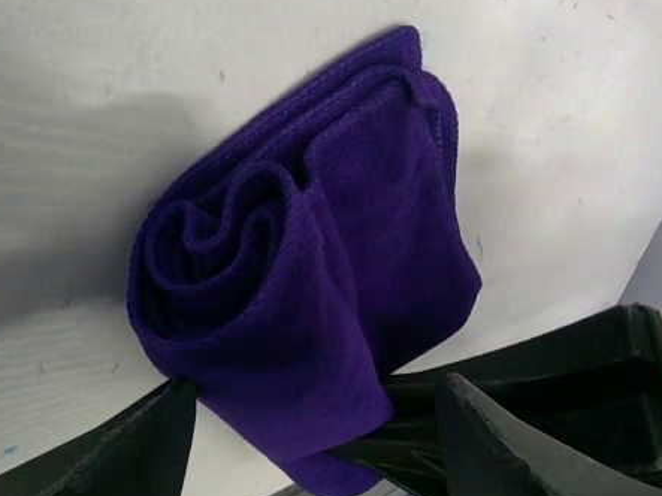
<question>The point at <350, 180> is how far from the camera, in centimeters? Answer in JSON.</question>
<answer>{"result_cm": 20.2}</answer>
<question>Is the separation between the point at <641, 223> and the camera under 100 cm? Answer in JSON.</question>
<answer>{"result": true}</answer>
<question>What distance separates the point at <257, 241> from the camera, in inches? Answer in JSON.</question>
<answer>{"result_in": 5.9}</answer>
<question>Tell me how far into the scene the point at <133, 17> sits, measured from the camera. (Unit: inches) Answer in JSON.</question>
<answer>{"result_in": 5.5}</answer>
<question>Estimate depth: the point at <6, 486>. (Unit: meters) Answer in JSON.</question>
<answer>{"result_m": 0.082}</answer>
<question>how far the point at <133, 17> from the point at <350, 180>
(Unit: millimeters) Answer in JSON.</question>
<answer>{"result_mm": 87}</answer>
